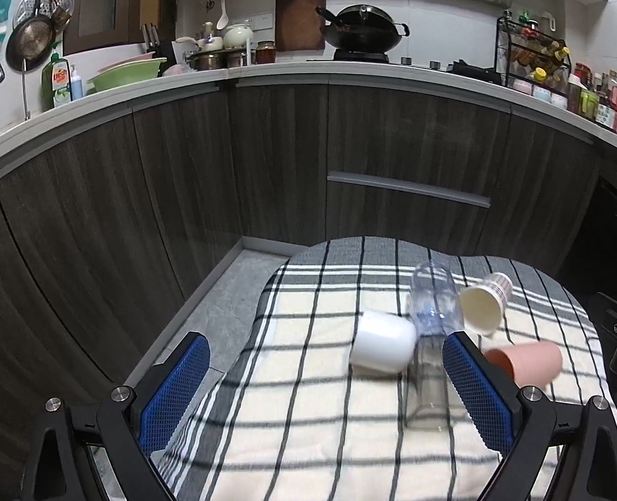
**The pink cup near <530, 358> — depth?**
Around 22.6 cm

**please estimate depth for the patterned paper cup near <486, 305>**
Around 32.0 cm

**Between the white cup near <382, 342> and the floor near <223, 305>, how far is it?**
Around 89.2 cm

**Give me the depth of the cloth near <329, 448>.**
Around 23.5 cm

